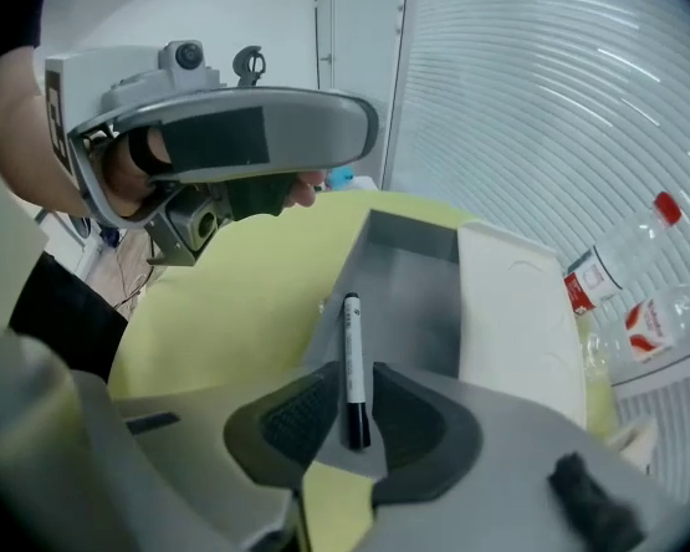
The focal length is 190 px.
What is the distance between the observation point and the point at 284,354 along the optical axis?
0.197 meters

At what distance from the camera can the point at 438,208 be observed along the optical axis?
36.1 cm

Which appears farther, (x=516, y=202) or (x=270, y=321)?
(x=516, y=202)

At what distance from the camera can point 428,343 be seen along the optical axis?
0.189 m

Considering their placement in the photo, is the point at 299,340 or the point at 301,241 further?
the point at 301,241

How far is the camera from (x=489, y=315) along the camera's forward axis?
13.4cm

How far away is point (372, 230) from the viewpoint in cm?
24.9

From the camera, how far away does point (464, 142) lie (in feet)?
1.330

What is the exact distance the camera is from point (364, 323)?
0.672ft

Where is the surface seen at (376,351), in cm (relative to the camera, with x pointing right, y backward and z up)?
(3.2, -18.8, -7.9)

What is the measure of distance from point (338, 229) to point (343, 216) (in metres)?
0.034

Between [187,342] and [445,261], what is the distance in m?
0.369

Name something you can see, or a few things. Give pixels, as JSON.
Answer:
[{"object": "marker", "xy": [353, 358]}]

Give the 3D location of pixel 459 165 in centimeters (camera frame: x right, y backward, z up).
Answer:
(34.6, -46.1, 33.5)

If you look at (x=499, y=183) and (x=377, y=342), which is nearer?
(x=377, y=342)

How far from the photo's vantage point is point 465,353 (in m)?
0.120

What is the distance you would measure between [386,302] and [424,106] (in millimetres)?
712

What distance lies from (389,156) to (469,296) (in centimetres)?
92.7
